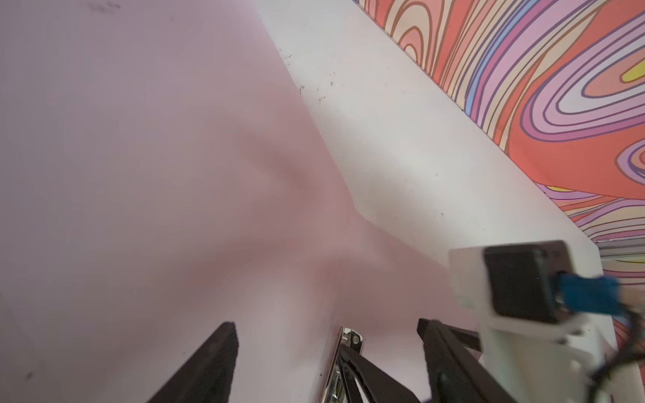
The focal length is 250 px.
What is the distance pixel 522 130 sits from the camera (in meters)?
0.487

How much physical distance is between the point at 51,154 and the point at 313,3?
0.320 meters

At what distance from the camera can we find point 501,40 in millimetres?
388

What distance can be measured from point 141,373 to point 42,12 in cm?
24.8

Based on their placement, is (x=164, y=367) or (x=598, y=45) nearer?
(x=164, y=367)

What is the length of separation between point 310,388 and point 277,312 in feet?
0.208

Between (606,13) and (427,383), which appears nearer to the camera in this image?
(427,383)

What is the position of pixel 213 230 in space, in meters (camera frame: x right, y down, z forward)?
(-0.087, 0.021, 0.205)

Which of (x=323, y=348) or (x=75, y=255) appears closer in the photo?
(x=75, y=255)

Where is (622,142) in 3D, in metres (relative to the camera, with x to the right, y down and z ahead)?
(0.545, -0.101, 0.445)

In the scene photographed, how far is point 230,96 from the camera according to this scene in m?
0.241

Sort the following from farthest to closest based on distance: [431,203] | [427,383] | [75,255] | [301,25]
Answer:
[431,203]
[301,25]
[427,383]
[75,255]

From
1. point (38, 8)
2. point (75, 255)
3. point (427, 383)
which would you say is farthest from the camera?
point (427, 383)

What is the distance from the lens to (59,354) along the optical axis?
15.0 centimetres

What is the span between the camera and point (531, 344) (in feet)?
0.395

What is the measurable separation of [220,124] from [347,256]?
169 mm

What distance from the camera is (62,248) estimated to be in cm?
16.1

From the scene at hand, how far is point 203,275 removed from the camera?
0.194 m

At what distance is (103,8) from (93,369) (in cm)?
24.9

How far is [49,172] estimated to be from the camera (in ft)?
0.548

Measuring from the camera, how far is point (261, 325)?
20.5cm

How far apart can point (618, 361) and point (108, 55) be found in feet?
1.128

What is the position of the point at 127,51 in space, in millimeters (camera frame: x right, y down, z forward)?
(-159, -115, 207)
